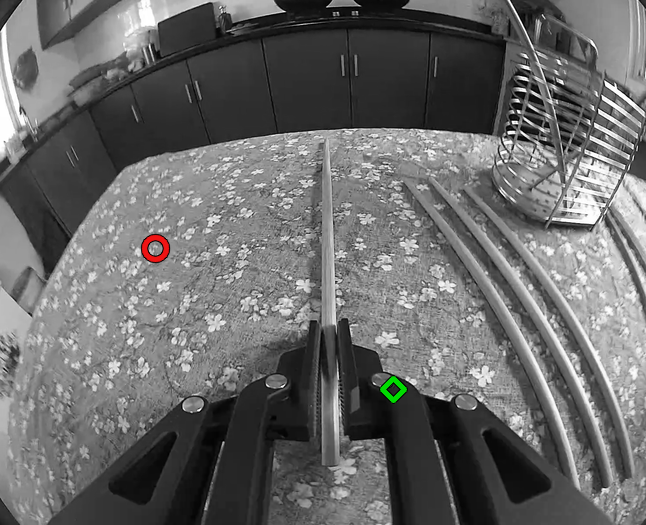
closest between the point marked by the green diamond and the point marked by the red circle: The point marked by the green diamond.
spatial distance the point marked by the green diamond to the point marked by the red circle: 19 cm.
